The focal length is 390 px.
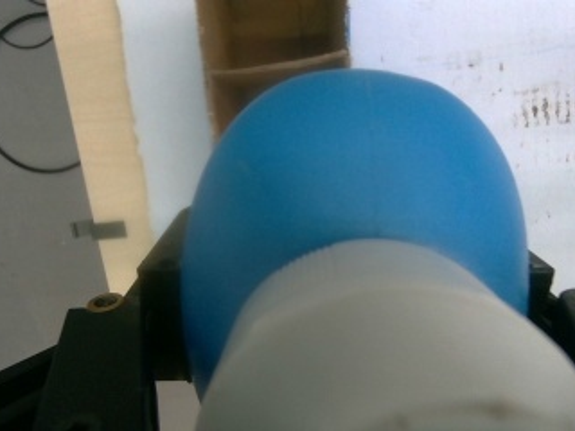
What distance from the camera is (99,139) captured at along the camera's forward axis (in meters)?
0.467

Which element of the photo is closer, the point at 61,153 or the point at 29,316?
the point at 61,153

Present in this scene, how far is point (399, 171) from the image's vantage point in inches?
3.32

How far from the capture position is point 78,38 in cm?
44.3

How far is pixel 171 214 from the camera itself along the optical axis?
1.552 feet

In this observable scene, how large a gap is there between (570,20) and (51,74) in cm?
121.0

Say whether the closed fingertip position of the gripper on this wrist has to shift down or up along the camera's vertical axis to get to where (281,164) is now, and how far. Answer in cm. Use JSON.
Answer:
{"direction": "up", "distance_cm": 1.9}

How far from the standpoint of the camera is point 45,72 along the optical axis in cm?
110.1

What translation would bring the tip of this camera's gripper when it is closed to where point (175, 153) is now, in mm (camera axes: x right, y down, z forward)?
(-140, -80, 342)

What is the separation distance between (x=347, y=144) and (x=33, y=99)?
4.334 feet

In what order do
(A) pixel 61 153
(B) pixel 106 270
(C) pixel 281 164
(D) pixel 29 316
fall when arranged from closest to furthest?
1. (C) pixel 281 164
2. (B) pixel 106 270
3. (A) pixel 61 153
4. (D) pixel 29 316

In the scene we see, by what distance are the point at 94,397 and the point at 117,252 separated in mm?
476

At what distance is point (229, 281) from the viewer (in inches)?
3.46

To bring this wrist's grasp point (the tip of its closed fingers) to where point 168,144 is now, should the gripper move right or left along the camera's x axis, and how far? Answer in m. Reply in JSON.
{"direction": "left", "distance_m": 0.148}

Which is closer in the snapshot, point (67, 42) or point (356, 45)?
point (356, 45)

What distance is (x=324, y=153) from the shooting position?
0.085 meters

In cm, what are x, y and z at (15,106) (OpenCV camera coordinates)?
(-79.7, -31.9, 113.1)

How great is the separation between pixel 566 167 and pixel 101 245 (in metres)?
0.562

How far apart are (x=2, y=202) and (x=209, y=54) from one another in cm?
124.3

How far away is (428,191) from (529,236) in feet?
1.454

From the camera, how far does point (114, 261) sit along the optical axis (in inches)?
19.85

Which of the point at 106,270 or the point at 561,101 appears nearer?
the point at 561,101

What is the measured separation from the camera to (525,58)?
0.408 metres

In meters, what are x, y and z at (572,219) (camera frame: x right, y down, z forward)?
(0.326, 0.005, 0.444)

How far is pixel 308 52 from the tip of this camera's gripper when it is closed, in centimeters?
35.1

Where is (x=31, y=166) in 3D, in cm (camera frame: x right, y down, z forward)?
(-77.5, -15.0, 117.0)

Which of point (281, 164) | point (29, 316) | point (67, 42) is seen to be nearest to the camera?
point (281, 164)
